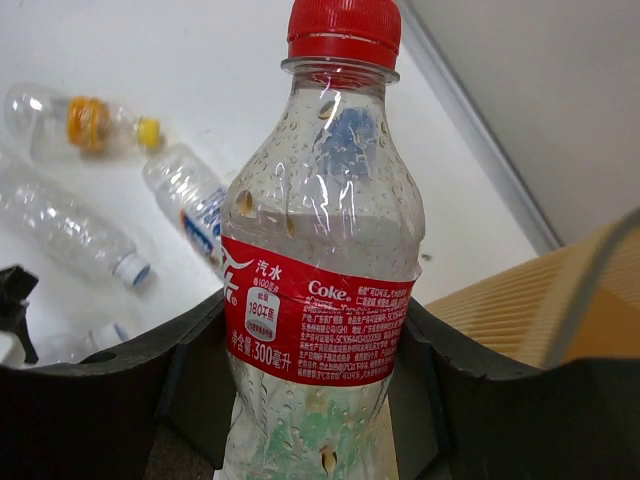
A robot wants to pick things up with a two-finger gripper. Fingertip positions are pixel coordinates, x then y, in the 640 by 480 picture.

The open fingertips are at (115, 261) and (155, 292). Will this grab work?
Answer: Yes

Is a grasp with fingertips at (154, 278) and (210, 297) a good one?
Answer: No

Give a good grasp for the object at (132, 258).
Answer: [[121, 297], [154, 248]]

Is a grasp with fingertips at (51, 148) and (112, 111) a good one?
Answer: No

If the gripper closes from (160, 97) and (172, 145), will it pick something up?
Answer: No

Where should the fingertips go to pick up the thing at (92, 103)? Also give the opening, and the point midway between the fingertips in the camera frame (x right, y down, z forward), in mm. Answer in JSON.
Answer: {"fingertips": [[104, 98], [115, 150]], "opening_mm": 68, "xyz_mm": [-254, -131, 450]}

